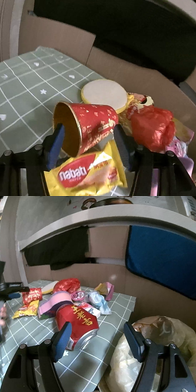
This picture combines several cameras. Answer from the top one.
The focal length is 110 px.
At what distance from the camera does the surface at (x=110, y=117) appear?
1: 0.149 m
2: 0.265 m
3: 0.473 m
1
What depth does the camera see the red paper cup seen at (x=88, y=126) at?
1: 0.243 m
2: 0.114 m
2
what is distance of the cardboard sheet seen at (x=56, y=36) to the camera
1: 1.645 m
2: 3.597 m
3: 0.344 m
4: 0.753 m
3
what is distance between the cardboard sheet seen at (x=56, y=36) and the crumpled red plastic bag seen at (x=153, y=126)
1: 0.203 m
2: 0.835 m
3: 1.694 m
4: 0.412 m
4
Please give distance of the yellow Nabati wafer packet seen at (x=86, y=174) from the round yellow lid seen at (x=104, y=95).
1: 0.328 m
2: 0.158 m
2
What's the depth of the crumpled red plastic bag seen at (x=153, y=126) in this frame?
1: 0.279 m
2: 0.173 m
2
